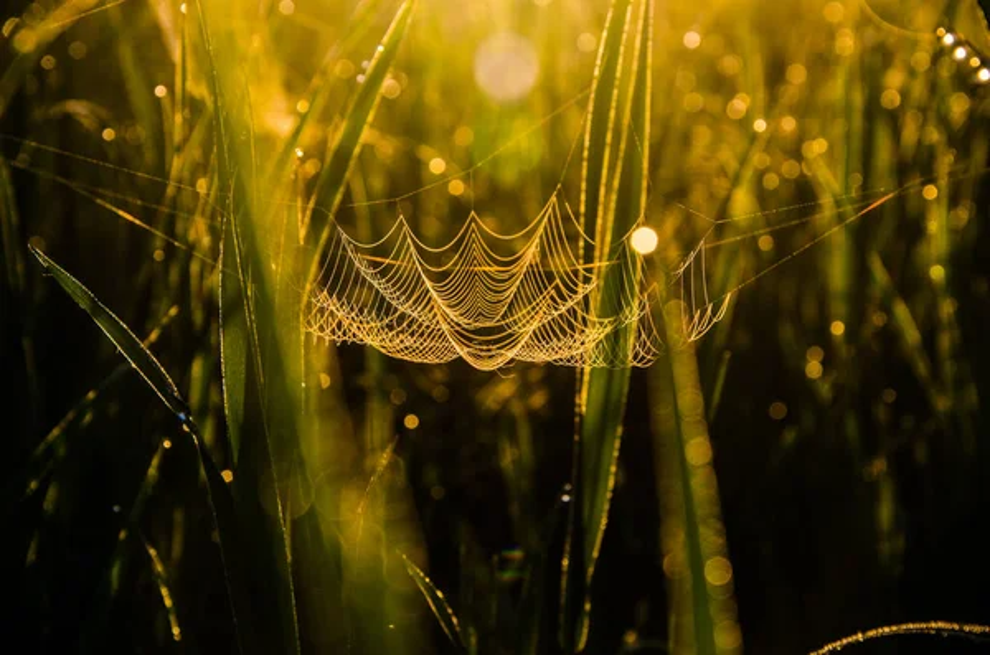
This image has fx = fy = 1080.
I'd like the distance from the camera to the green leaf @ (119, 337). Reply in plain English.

The green leaf @ (119, 337) has a depth from the camera of 393 millimeters.

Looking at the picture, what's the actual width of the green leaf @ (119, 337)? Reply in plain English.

Edge to edge, the green leaf @ (119, 337) spans 7 millimeters.

